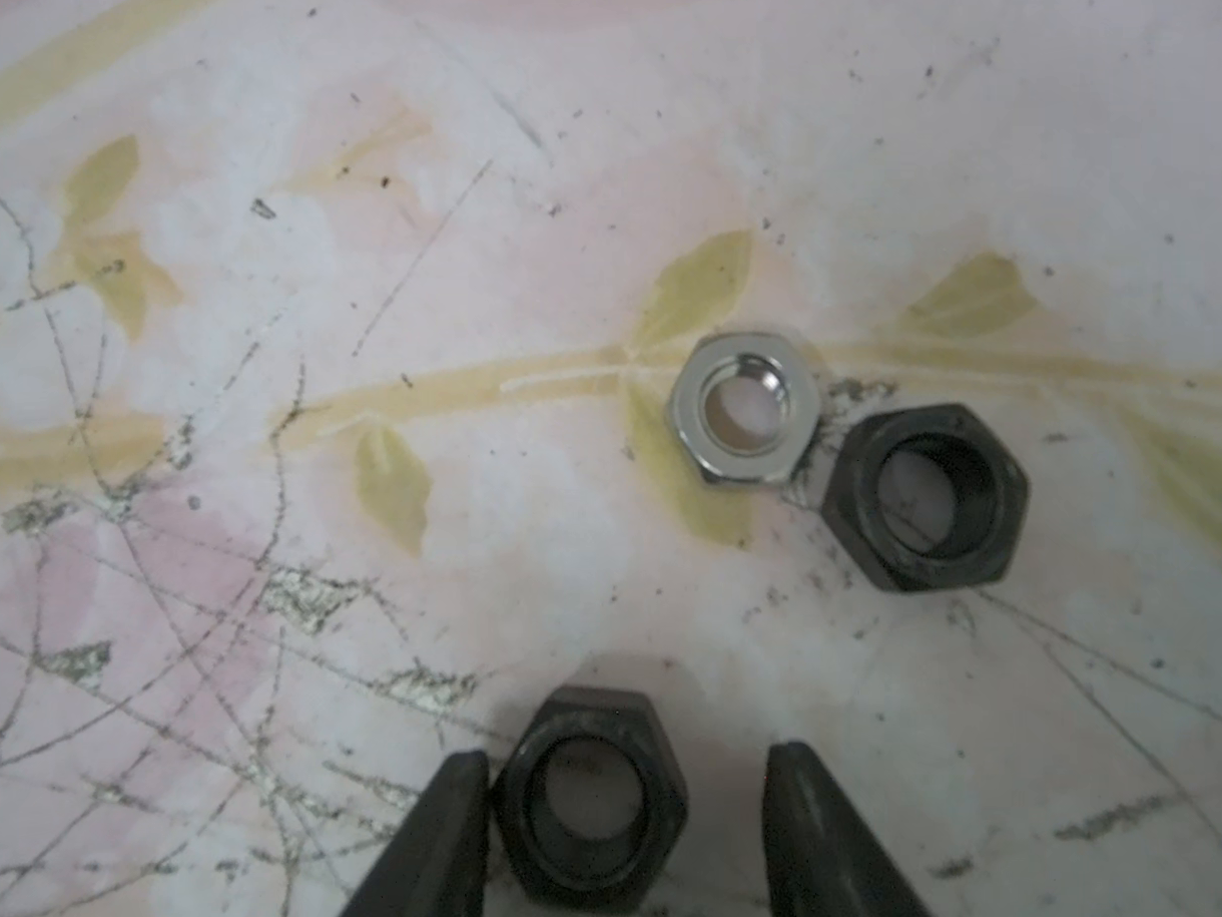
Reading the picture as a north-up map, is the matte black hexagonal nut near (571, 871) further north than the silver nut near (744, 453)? No.
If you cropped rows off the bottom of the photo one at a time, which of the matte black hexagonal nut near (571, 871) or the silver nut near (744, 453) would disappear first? The matte black hexagonal nut.
